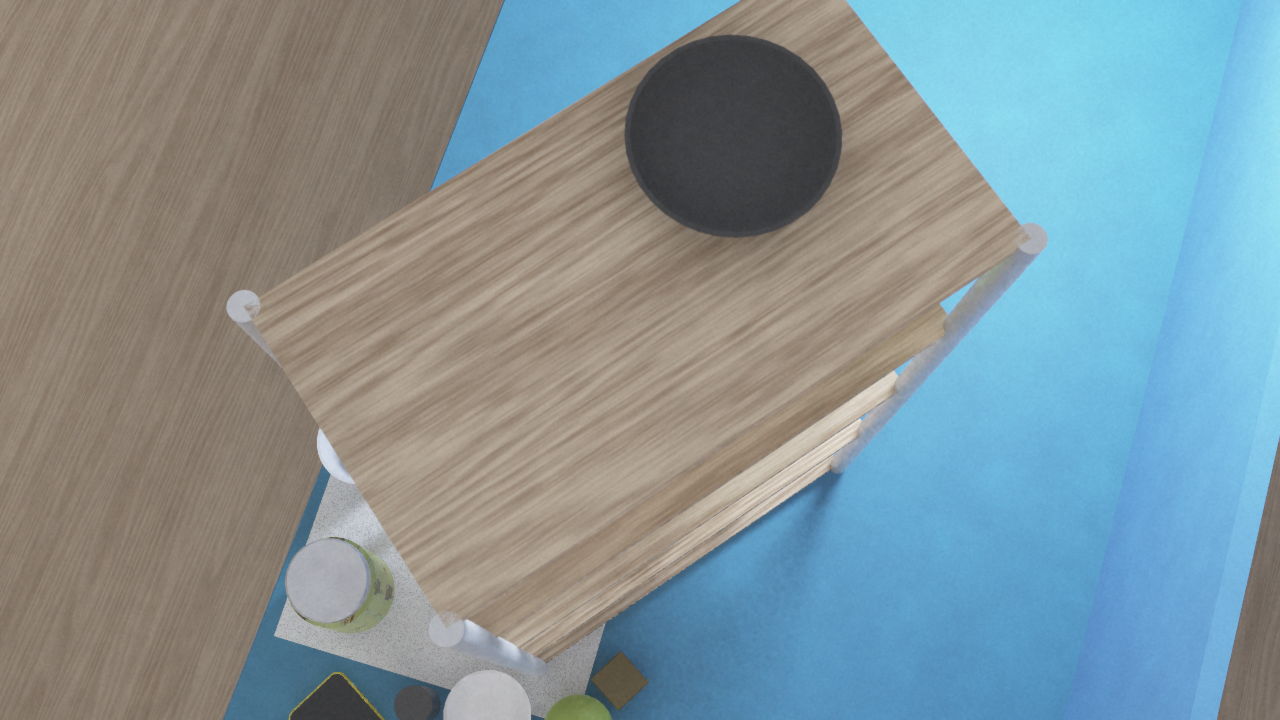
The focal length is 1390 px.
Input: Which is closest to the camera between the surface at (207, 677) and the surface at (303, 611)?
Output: surface at (303, 611)
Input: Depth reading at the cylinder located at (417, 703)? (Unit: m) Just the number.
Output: 1.35
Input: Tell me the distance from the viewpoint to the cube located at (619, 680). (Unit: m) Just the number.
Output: 1.38
